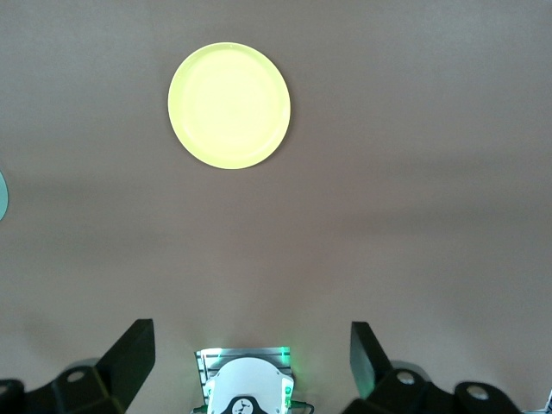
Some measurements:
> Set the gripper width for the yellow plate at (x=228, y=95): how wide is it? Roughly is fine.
About 19 cm.
